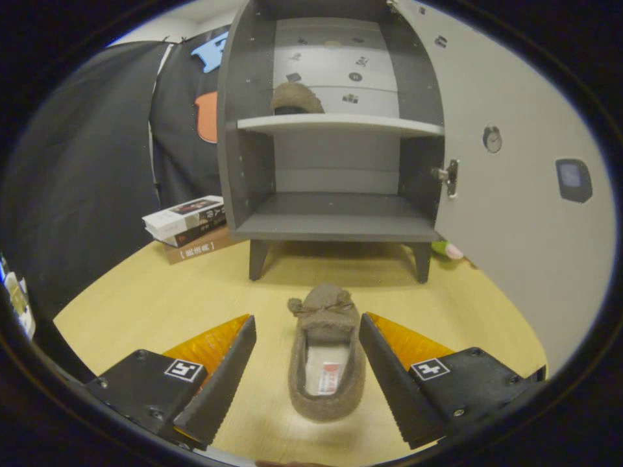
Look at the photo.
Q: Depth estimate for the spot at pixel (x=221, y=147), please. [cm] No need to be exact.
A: 21
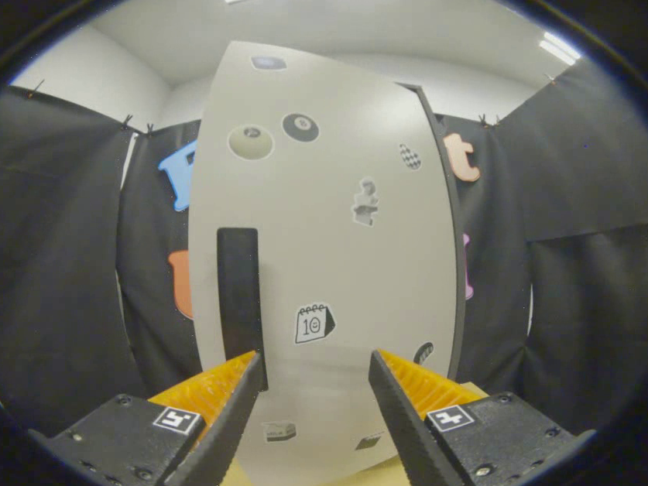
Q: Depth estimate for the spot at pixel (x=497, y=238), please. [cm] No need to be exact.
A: 87
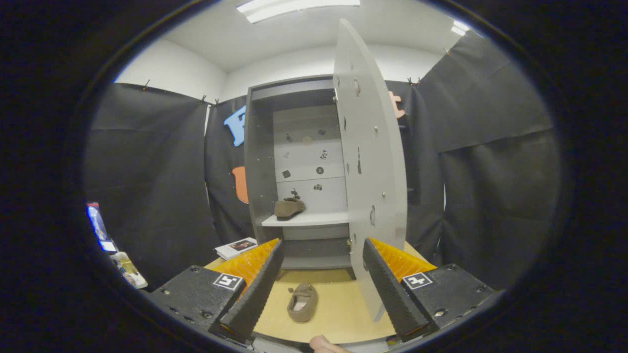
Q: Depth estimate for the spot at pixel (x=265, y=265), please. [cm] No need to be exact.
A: 9
